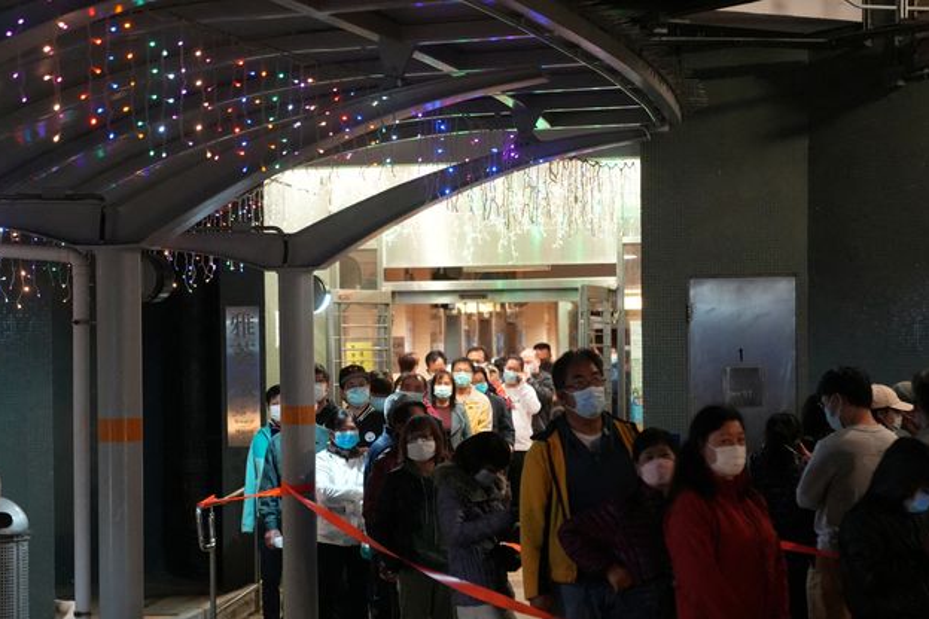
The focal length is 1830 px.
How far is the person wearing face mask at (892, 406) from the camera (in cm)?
1043.0
